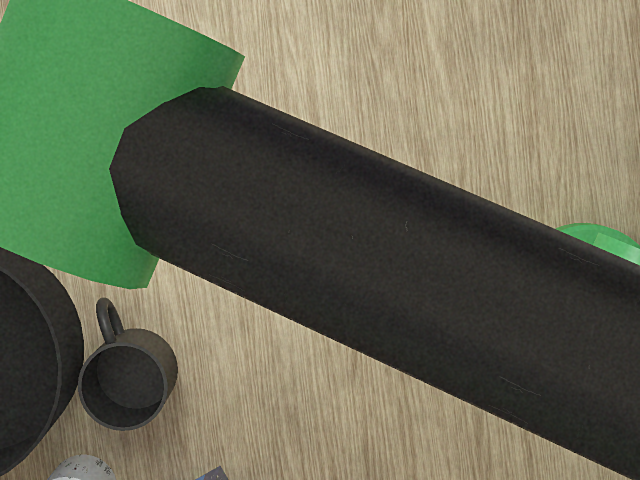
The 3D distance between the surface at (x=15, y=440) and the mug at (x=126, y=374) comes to 11.7 centimeters.
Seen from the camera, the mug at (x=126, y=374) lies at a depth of 114.4 centimeters.
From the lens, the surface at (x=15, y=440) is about 114.8 centimeters away.
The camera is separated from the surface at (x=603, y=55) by 112.6 centimeters.
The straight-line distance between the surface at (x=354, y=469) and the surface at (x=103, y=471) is 22.4 centimeters.
